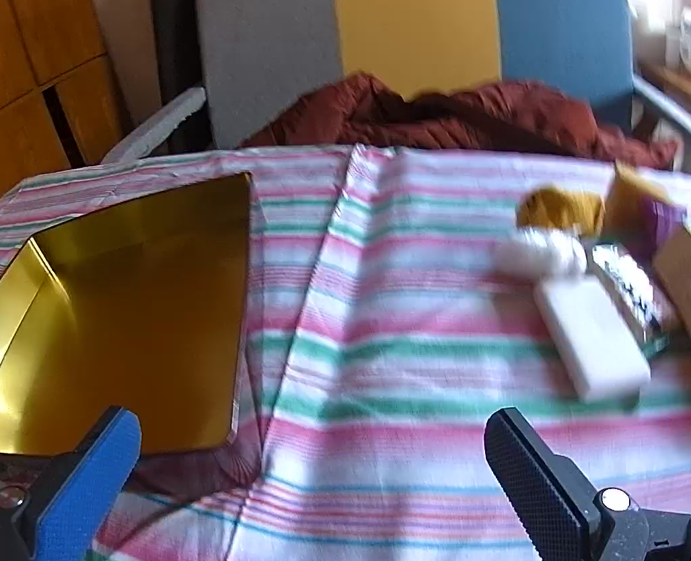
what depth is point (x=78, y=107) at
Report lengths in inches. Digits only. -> 41.9
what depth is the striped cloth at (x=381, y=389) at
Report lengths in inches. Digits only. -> 9.8
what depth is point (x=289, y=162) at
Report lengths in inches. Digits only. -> 19.7
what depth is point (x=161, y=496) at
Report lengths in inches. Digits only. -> 7.8
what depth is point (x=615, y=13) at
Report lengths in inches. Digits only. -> 27.9
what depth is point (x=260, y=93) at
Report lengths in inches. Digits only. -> 38.8
